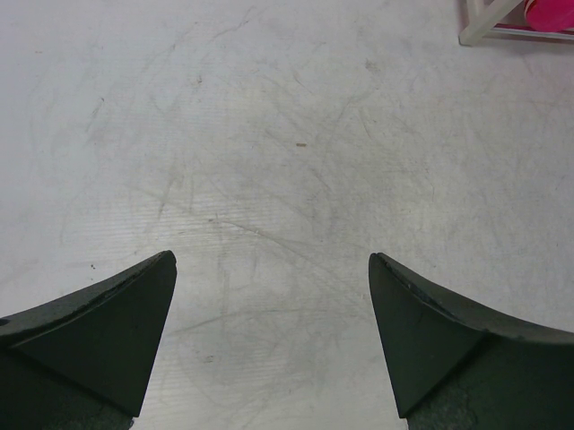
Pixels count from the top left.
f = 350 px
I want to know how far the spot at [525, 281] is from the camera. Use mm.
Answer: 400mm
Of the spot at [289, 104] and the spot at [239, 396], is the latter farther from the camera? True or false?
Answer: false
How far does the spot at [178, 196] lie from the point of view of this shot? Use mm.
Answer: 342mm
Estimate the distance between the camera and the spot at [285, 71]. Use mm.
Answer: 382mm
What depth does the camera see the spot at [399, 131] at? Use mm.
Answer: 397mm
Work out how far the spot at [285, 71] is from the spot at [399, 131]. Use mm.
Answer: 143mm
